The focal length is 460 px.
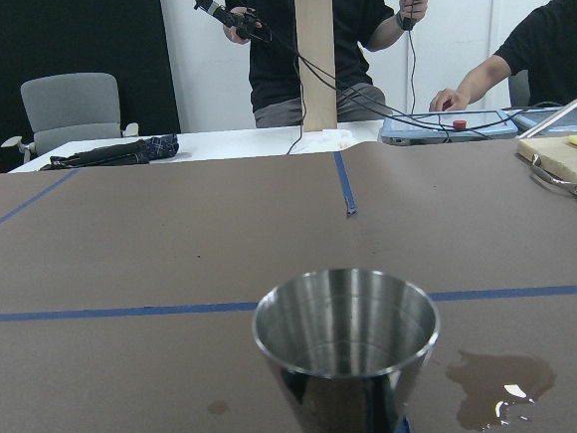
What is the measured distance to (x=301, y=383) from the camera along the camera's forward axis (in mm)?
105

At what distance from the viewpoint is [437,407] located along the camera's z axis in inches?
9.36

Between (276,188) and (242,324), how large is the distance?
0.276 metres

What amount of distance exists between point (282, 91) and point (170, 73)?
1070 millimetres

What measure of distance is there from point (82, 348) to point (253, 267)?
144 millimetres

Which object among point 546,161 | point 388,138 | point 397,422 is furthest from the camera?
point 388,138

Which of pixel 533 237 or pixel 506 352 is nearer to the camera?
pixel 506 352

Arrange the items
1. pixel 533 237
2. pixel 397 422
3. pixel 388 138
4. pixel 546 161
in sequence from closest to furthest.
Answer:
pixel 397 422 < pixel 533 237 < pixel 546 161 < pixel 388 138

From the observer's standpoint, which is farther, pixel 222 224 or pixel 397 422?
pixel 222 224

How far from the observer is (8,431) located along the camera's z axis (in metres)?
0.245

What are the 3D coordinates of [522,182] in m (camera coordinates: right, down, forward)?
(0.263, -0.038, 0.519)

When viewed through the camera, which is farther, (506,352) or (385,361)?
(506,352)

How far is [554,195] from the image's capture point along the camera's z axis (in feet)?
1.572

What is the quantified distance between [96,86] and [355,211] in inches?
84.29

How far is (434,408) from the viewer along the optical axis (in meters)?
0.237

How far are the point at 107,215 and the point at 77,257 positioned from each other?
0.331 feet

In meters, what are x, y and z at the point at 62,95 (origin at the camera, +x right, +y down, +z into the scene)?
(-1.098, -0.589, 2.242)

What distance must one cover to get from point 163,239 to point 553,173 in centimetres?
43.4

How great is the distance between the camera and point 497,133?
1.006 m

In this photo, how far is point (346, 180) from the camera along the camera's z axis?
57.5 cm

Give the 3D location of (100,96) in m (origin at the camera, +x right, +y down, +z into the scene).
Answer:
(-0.924, -0.594, 2.281)

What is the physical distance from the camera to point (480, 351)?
0.274m

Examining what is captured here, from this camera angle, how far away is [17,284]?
15.60 inches
